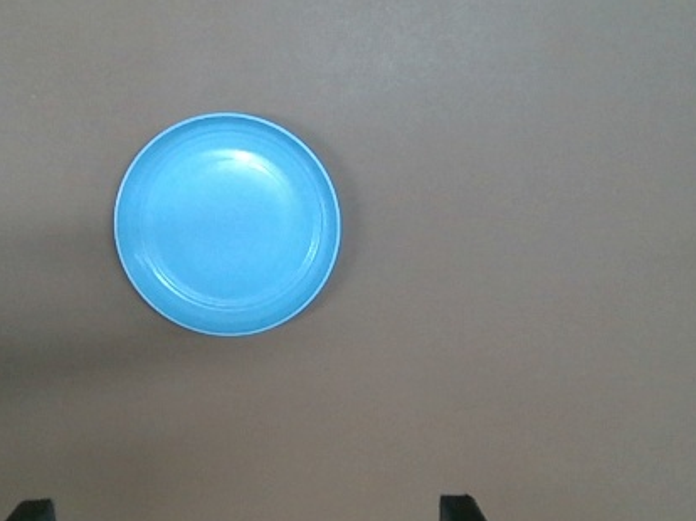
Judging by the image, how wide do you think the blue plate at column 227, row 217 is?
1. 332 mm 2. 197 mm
2
